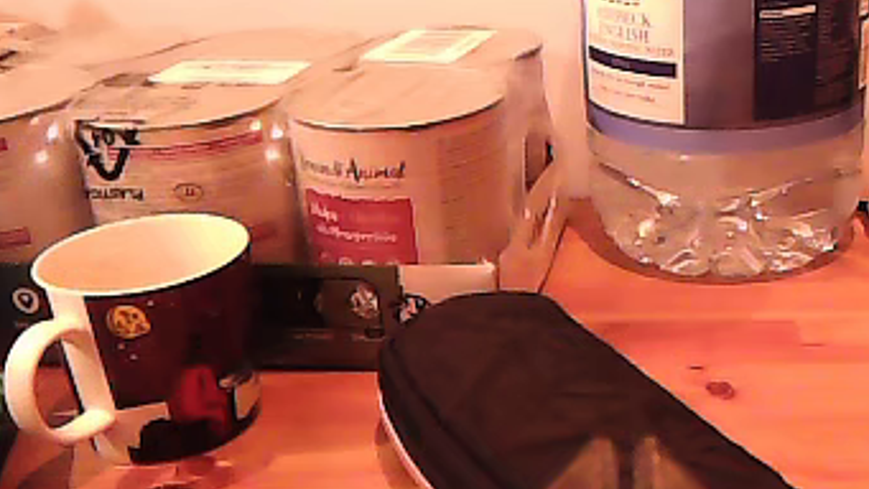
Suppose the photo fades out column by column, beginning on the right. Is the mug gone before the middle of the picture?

no

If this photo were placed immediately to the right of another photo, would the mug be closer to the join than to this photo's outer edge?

yes

